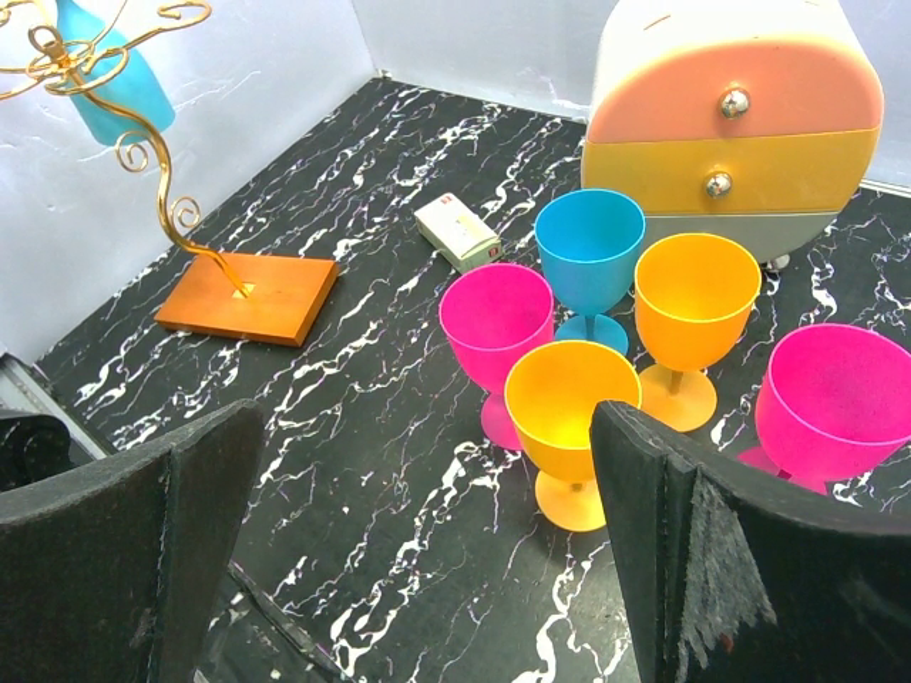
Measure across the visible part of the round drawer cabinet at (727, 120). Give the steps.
Physical size: about 21.9 cm
Opposite edges: (593, 102), (876, 141)
Size in the image = sqrt((876 - 593)^2 + (141 - 102)^2) = 286 px
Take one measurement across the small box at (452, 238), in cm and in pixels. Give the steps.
Physical size: about 6.1 cm
Opposite edges: (440, 251), (476, 215)
Size in the image = sqrt((476 - 440)^2 + (251 - 215)^2) = 51 px
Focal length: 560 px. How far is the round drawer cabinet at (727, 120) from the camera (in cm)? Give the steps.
Depth = focal length * physical size / size in the image = 560 * 21.9 / 286 = 42.9 cm
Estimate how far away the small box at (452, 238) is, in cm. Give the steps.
Depth = focal length * physical size / size in the image = 560 * 6.1 / 51 = 67.0 cm
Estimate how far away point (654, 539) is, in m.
0.107
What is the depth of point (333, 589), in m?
0.476
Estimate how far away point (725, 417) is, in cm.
49.5
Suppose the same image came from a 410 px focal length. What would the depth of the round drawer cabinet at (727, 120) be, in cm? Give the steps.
Depth = focal length * physical size / size in the image = 410 * 21.9 / 286 = 31.4 cm
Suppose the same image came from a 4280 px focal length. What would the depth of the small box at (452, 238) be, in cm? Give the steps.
Depth = focal length * physical size / size in the image = 4280 * 6.1 / 51 = 511.9 cm
